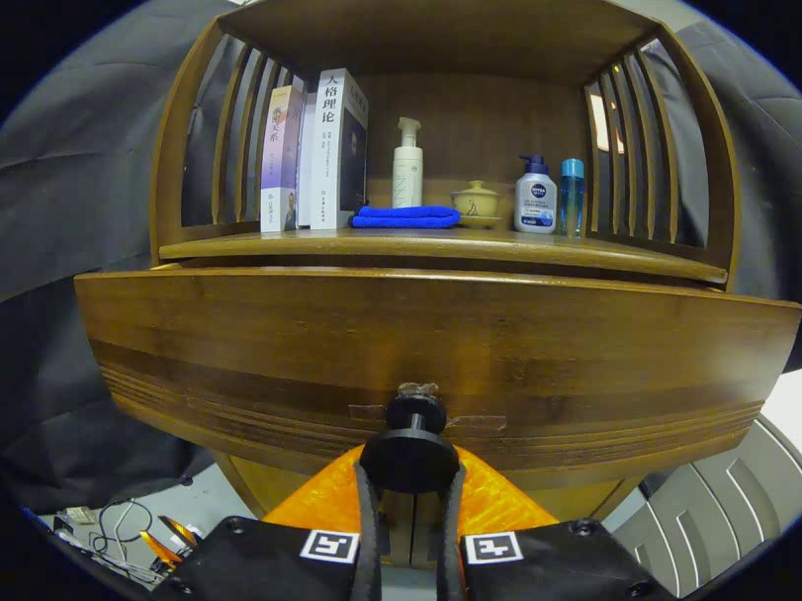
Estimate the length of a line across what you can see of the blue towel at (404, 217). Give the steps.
True span ≈ 13.3 cm
Edges: (353, 217), (459, 217)
Span in pixels = 459 − 353 = 106 px
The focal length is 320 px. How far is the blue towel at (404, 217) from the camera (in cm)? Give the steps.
Depth = focal length × true span / span in pixels = 320 × 13.3 / 106 = 40.2 cm
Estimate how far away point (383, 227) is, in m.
0.382
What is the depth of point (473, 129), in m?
0.469
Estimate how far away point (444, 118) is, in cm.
46.6
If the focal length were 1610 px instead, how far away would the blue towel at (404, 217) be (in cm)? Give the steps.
Depth = focal length × true span / span in pixels = 1610 × 13.3 / 106 = 202.0 cm
